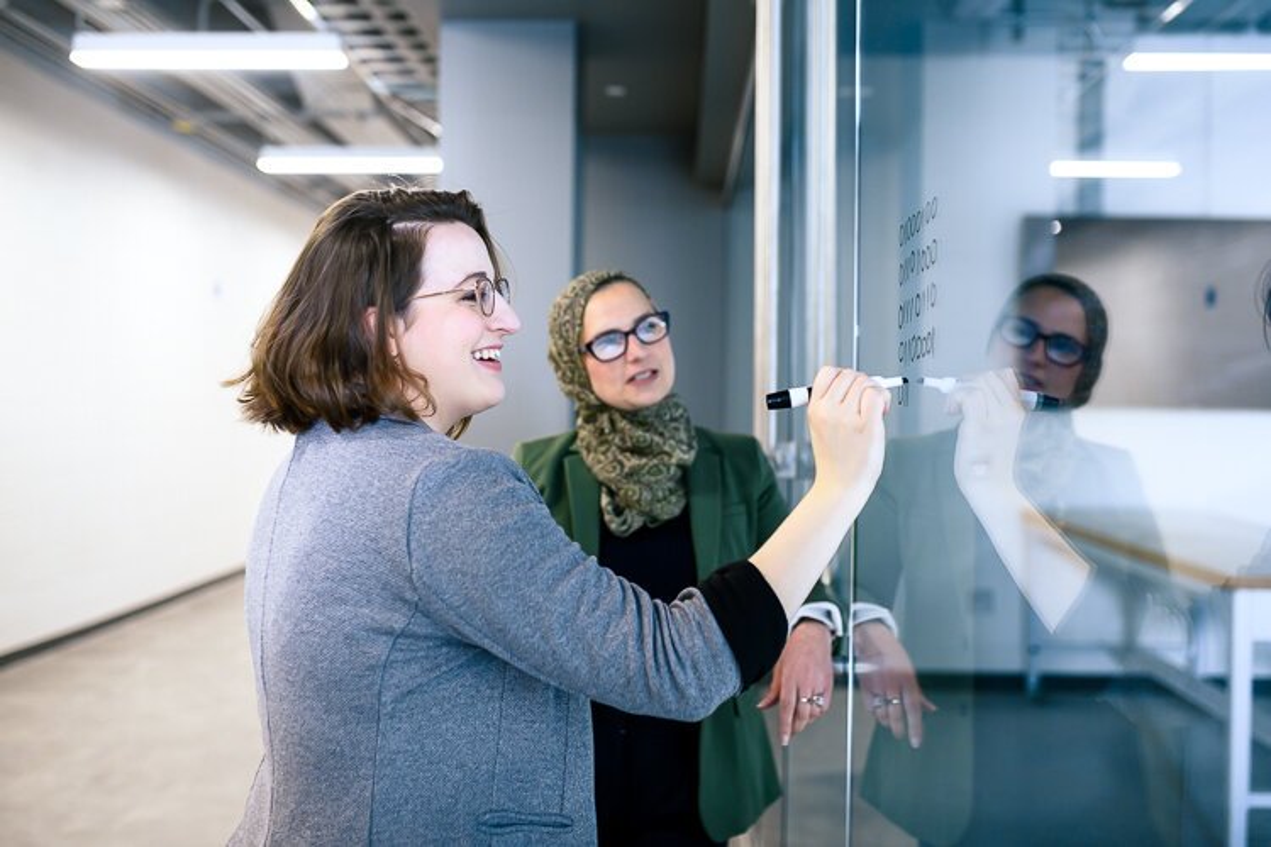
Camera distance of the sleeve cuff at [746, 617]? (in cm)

The camera is 126.4 centimetres from the sleeve cuff at [746, 617].

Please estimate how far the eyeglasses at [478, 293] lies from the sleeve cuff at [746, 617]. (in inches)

The distance is about 17.3 inches.

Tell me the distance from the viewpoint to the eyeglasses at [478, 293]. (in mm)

It's 1392 millimetres away.

